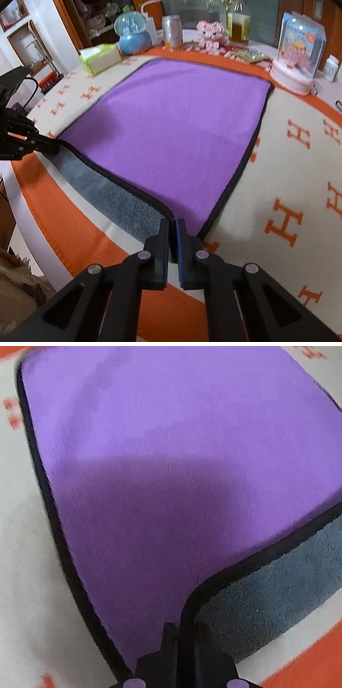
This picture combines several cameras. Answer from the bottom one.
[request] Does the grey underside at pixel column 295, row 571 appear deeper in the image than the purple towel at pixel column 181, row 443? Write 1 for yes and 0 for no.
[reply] 0
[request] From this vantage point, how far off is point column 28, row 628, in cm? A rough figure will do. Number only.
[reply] 14
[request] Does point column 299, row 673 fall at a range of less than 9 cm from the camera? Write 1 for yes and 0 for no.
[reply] 0
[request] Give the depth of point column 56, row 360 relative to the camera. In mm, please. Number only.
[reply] 228
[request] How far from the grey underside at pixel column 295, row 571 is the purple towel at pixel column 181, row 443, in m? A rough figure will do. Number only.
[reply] 0.11
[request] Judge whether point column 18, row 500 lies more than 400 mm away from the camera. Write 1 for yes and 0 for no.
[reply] 0
